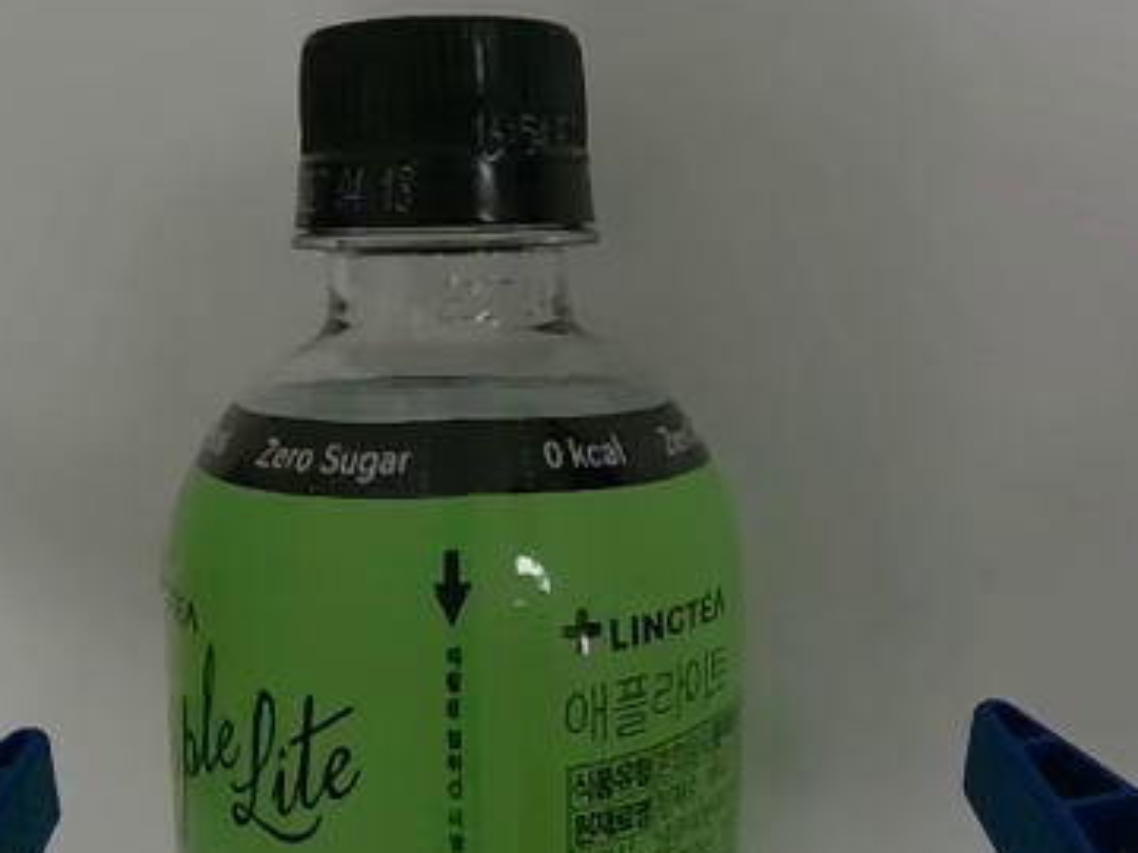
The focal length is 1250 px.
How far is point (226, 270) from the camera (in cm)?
17.6
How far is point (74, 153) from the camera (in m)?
0.18
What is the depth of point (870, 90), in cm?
15.1
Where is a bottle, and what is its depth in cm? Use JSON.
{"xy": [472, 775], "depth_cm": 11.1}
